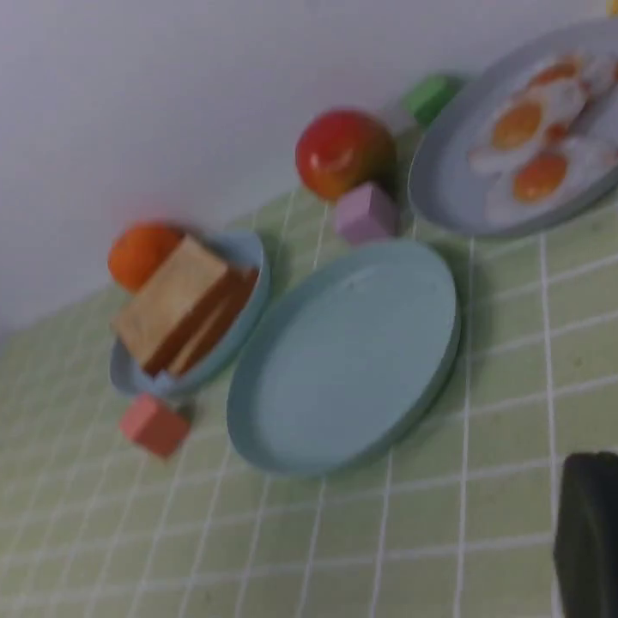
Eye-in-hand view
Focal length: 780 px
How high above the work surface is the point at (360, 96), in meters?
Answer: ~0.040 meters
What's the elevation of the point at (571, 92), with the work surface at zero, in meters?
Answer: ~0.017 meters
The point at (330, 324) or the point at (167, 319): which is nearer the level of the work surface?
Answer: the point at (330, 324)
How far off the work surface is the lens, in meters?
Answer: ~0.316 meters
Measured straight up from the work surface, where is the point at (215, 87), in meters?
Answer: ~0.115 meters
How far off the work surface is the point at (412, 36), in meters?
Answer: ~0.062 meters
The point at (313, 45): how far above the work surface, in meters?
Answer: ~0.099 meters
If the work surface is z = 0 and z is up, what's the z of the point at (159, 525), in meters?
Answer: ~0.000 meters
